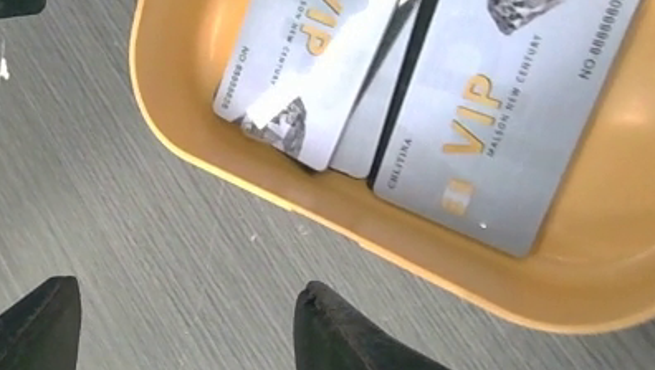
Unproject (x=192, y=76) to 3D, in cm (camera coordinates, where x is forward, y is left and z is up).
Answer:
(27.5, 5.3, 4.2)

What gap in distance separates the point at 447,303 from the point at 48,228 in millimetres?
201

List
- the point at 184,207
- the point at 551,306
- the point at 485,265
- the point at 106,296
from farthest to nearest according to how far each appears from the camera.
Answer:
the point at 106,296 > the point at 184,207 > the point at 485,265 > the point at 551,306

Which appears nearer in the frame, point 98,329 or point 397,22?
point 397,22

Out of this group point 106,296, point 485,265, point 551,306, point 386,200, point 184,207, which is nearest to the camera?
point 551,306

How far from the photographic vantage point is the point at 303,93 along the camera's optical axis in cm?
25.8

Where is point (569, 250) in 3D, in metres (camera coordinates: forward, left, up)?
(0.232, -0.072, -0.020)

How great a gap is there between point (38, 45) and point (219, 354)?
172 millimetres

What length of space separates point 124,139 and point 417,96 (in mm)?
139

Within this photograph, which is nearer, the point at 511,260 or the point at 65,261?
the point at 511,260

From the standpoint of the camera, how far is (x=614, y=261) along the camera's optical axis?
0.226m

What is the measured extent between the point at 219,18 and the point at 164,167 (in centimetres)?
7.1

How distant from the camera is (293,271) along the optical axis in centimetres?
28.3

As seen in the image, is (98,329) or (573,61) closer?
(573,61)

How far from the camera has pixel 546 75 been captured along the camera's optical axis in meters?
0.227

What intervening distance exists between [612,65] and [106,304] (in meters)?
0.235

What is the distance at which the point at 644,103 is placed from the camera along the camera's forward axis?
220mm

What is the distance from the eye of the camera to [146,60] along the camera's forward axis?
256 mm

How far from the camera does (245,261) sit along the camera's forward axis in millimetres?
292

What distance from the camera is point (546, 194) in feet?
0.756

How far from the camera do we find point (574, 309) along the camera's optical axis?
0.209 meters

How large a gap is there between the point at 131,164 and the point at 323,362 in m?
0.221

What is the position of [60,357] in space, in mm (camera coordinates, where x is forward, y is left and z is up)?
(119, 47, -30)
